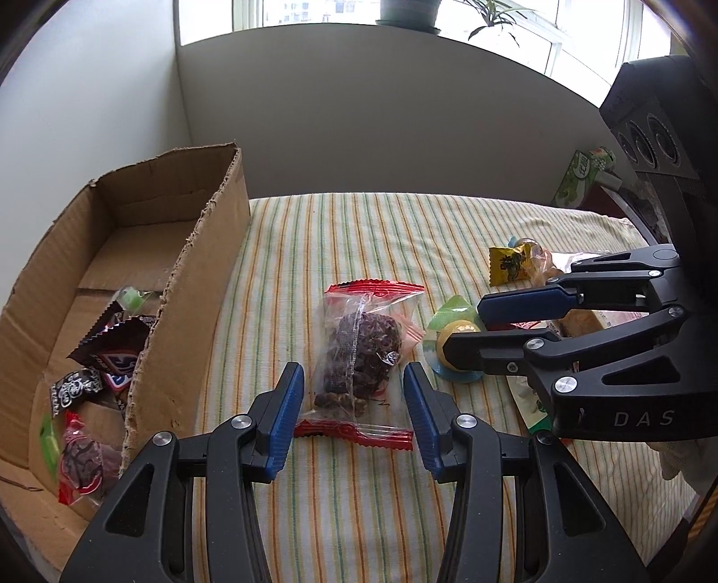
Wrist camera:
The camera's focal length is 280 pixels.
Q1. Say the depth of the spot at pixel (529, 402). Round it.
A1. around 12 centimetres

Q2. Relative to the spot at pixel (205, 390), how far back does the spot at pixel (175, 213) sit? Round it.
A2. around 7 centimetres

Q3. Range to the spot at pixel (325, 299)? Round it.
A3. around 14 centimetres

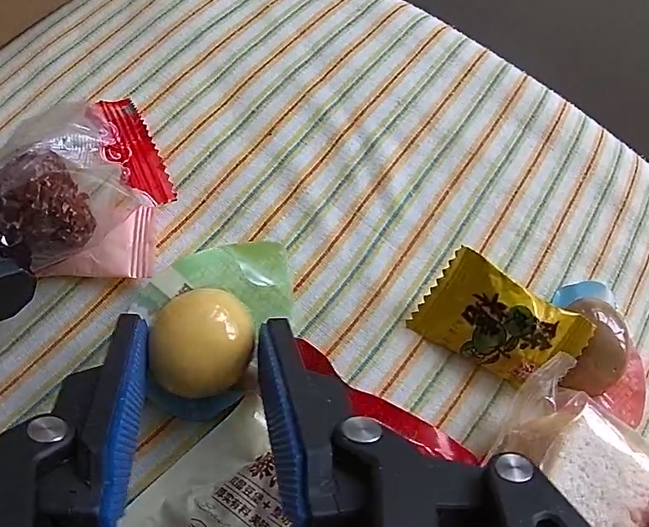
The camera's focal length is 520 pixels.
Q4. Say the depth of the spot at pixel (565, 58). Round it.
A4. around 57 centimetres

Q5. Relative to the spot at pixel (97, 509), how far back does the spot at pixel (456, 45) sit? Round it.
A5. around 12 centimetres

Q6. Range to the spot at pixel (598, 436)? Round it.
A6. around 10 centimetres

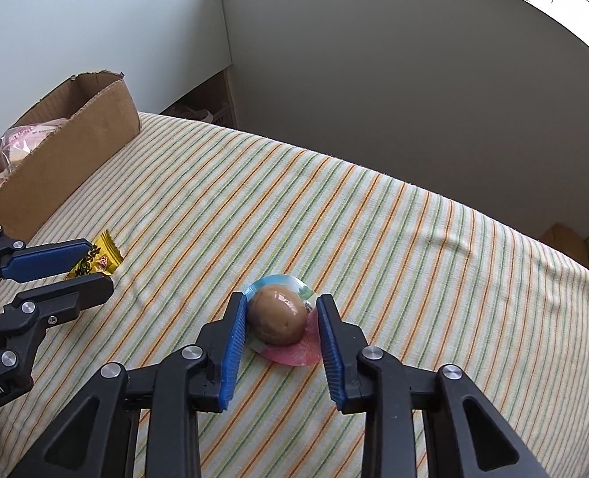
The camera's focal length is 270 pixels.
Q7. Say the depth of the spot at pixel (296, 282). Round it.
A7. around 13 centimetres

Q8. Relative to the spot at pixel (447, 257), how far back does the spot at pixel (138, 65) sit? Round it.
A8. around 23 centimetres

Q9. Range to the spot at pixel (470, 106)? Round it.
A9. around 42 centimetres

